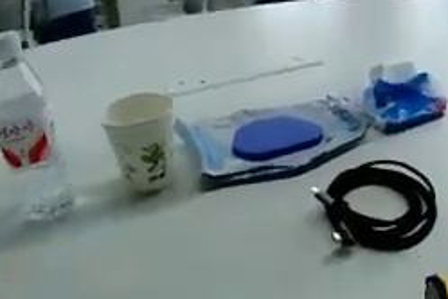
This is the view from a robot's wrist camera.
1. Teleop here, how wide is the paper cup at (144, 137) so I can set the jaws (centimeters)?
5.7
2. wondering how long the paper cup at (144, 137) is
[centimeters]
10.0
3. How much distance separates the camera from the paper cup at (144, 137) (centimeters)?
34.0
